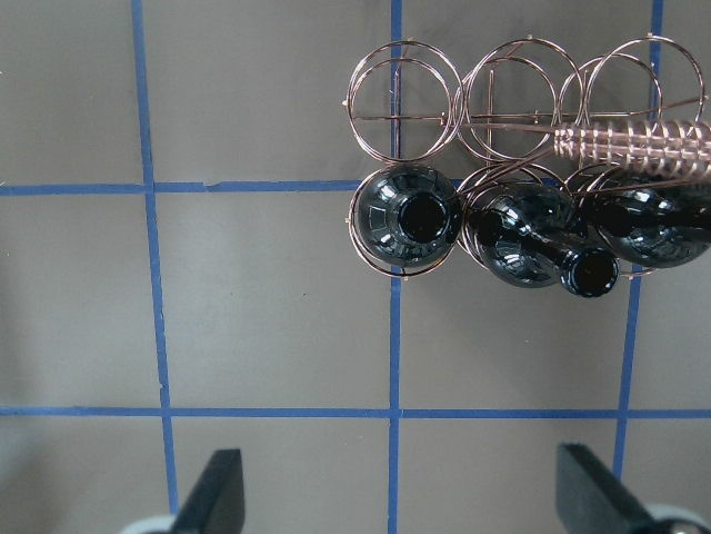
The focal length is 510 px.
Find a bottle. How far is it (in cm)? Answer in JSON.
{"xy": [524, 233], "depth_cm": 32.0}
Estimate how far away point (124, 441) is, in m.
0.563
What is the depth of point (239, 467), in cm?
14.1
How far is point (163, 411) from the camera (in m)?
0.555
